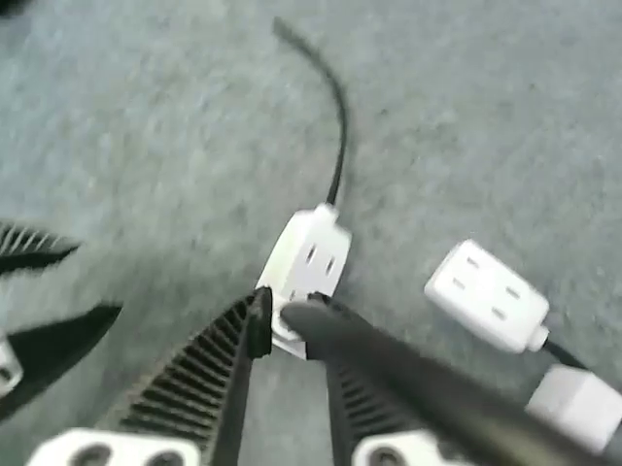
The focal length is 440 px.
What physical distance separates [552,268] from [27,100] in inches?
11.42

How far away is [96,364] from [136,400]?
13.8cm

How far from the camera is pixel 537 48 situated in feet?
0.860

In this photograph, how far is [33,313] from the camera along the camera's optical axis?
0.675 ft

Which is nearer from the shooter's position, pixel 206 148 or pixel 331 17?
pixel 206 148

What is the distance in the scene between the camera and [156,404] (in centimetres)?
8.3

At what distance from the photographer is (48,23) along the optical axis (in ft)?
0.814

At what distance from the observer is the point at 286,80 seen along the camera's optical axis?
247mm

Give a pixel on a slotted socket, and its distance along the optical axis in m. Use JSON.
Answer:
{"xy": [481, 296], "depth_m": 0.199}

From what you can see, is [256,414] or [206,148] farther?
[206,148]

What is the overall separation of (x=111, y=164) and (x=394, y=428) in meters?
0.204

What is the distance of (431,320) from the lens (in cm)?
21.4

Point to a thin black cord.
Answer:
[342, 146]

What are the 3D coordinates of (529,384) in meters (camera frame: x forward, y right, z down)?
(0.208, 0.099, 0.072)

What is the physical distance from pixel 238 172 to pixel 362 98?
0.266 feet

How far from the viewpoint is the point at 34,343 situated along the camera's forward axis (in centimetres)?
14.7

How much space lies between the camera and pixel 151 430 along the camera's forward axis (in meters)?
0.078

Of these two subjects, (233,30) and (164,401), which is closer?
(164,401)

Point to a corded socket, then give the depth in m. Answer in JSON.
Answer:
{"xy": [309, 260], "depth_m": 0.194}

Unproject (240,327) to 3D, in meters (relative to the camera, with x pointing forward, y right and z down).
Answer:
(0.108, -0.020, 0.023)
